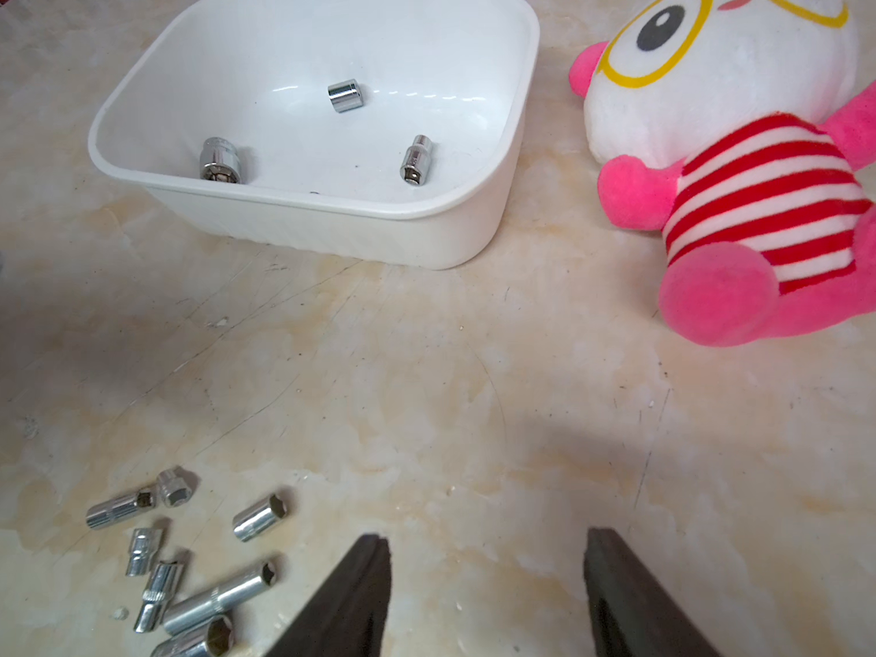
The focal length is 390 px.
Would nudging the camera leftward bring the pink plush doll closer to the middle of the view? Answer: No
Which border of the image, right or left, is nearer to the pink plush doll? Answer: Right
